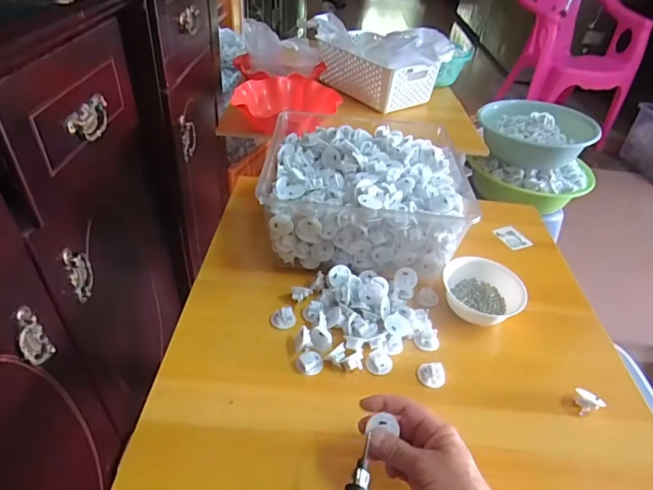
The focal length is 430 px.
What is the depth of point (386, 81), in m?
1.08
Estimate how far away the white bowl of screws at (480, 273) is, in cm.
64.6
